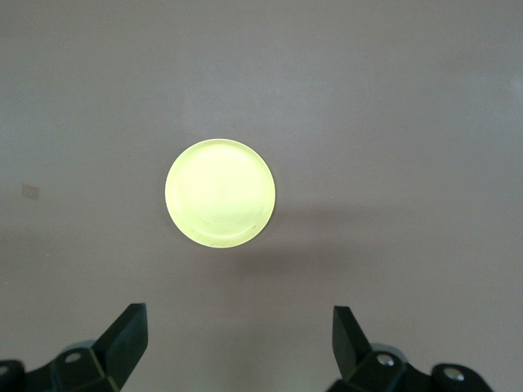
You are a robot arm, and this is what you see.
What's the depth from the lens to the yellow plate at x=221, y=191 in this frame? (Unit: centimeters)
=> Approx. 54 cm.
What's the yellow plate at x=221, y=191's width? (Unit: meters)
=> Approx. 0.19 m.
